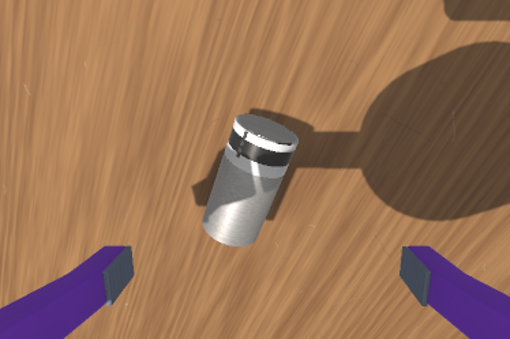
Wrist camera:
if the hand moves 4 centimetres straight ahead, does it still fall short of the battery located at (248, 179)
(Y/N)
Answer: N
